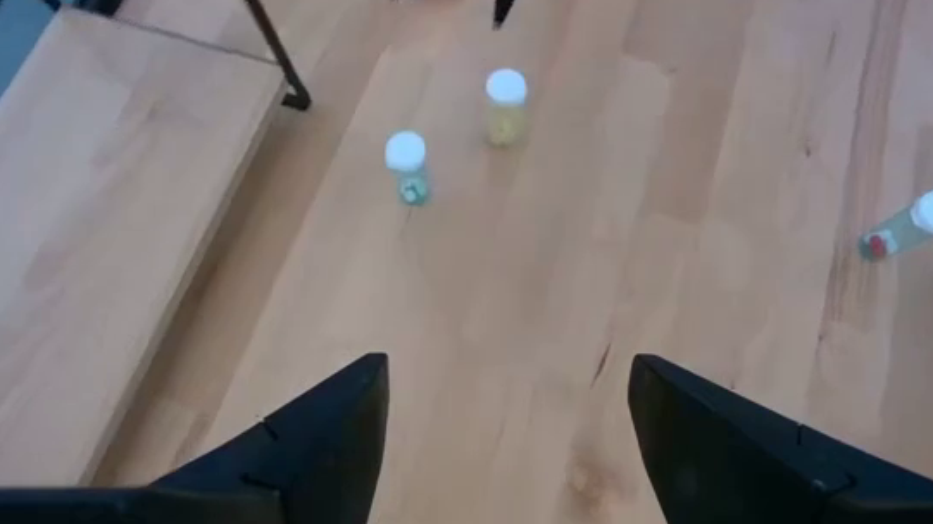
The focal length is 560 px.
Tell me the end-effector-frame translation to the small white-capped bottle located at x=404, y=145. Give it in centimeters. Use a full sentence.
The arm brings its fingertips to the small white-capped bottle located at x=404, y=145 by translating the gripper 4.5cm to the left, 2.0cm up and 28.1cm forward.

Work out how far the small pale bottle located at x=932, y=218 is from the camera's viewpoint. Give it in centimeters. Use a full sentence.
From where the picture was taken, the small pale bottle located at x=932, y=218 is about 34.1cm away.

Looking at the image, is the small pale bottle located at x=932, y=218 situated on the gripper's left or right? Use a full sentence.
Relative to the gripper, the small pale bottle located at x=932, y=218 is on the right.

